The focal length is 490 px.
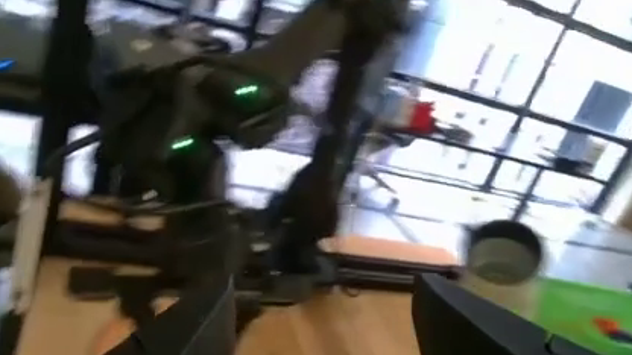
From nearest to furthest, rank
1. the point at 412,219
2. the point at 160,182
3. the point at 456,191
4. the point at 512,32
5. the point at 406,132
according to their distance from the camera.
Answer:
the point at 160,182
the point at 406,132
the point at 412,219
the point at 512,32
the point at 456,191

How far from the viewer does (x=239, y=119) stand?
38.7 centimetres

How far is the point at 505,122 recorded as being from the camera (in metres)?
3.925

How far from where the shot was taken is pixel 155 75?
345mm

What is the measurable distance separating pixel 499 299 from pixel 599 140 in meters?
4.145

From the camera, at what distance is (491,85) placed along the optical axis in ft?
12.471

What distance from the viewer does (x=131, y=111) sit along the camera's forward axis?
33.8 centimetres

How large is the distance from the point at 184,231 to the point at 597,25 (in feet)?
14.019

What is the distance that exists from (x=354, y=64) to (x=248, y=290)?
1.100ft

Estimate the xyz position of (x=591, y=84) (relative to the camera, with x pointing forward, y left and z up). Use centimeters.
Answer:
(401.2, -215.9, 72.8)

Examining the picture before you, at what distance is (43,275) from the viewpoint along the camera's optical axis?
56.4 centimetres

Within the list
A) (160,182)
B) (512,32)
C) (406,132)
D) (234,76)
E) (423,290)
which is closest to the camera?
(423,290)

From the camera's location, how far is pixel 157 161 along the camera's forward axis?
1.063ft

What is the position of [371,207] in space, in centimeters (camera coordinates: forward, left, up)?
(334.3, -36.9, -20.4)

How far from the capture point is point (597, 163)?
4.297 m

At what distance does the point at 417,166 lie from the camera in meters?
3.878

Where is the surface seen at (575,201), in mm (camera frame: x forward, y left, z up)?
(4367, -2237, -211)

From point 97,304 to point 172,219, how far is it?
10.51 inches

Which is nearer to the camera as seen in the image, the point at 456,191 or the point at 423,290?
the point at 423,290

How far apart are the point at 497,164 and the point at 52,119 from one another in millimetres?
3884

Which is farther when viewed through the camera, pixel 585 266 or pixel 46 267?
pixel 585 266

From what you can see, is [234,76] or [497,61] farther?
[497,61]

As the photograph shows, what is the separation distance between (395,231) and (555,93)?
6.222 ft
